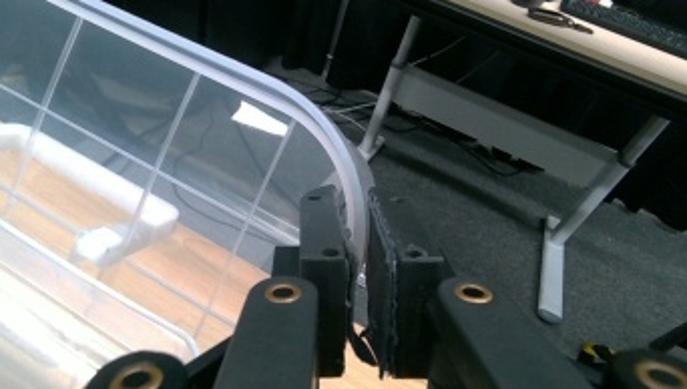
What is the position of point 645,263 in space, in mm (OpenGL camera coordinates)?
(1109, -255, -1669)

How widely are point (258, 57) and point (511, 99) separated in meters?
1.035

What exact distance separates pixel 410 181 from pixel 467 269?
1.342 ft

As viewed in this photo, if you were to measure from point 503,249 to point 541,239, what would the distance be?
191 mm

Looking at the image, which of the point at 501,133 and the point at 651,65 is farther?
the point at 501,133

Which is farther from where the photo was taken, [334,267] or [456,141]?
[456,141]

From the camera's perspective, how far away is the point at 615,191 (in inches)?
73.80

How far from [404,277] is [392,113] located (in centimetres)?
194.9

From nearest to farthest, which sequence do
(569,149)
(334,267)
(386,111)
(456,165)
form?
(334,267) < (569,149) < (386,111) < (456,165)

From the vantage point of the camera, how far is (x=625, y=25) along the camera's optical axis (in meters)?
1.045

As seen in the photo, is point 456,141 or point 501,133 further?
point 456,141

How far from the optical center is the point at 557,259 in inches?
58.91

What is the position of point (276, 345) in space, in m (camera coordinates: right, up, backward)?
(-0.009, -0.021, -0.060)

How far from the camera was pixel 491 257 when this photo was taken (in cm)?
147.7

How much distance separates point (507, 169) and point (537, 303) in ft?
2.314

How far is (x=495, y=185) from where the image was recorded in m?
1.786

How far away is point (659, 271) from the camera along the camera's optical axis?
165.8 centimetres

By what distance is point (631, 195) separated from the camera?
1.856 m

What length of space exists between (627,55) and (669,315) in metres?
1.039

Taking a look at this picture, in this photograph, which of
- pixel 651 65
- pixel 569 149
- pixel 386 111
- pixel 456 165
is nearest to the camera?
pixel 651 65

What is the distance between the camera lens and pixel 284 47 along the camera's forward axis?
1997mm

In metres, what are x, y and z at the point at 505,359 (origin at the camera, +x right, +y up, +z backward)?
(0.021, -0.022, -0.059)

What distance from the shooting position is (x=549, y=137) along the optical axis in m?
1.424
